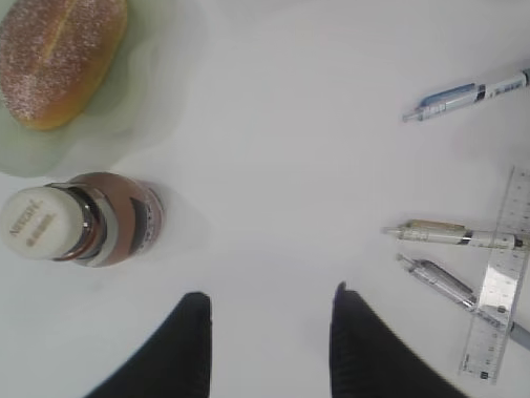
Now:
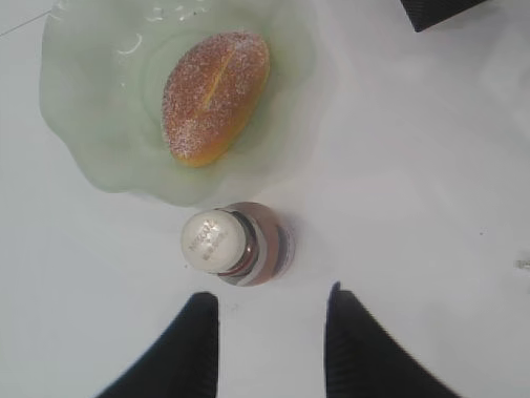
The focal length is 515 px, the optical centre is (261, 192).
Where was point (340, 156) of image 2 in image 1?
[210, 120]
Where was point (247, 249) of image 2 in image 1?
[86, 229]
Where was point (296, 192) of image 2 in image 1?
[162, 159]
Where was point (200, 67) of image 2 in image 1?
[39, 13]
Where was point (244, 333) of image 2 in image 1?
[106, 314]
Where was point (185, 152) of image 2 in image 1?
[26, 113]
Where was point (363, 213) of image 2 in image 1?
[234, 181]
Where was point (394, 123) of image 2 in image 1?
[265, 85]
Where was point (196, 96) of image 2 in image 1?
[35, 47]
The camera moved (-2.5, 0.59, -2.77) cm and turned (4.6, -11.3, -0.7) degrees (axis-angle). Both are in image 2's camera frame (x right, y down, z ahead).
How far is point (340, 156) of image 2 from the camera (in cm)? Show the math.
Same point in image 1: (210, 120)
Lens distortion: small
With the camera's turn undone = (210, 120) rotated by (-4.6, 11.3, 0.7) degrees = (313, 162)
Disparity in x = 313 - 340 = -27 px
Pixels from centre = 313 - 261 = 52 px
Depth = (focal length · move right - pixels from centre · move ahead) / disparity = (515 · (-2.5) - 52 · (-2.77)) / (-27) = (-1287.5 - (-144.04)) / (-27) = -1143.46 / (-27) = 42.4 cm
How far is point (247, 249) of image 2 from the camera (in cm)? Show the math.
Same point in image 1: (86, 229)
Lens distortion: small
With the camera's turn undone = (86, 229) rotated by (-4.6, 11.3, 0.7) degrees = (192, 267)
Disparity in x = 192 - 247 = -55 px
Pixels from centre = 192 - 261 = -69 px
Depth = (focal length · move right - pixels from centre · move ahead) / disparity = (515 · (-2.5) - (-69) · (-2.77)) / (-55) = (-1287.5 - 191.13) / (-55) = -1478.63 / (-55) = 26.9 cm
